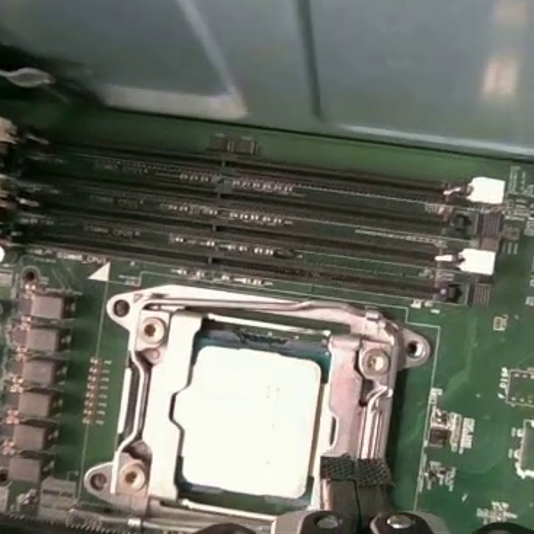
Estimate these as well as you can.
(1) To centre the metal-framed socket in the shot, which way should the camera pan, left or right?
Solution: left
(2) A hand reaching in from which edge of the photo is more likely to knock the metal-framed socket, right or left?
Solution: left
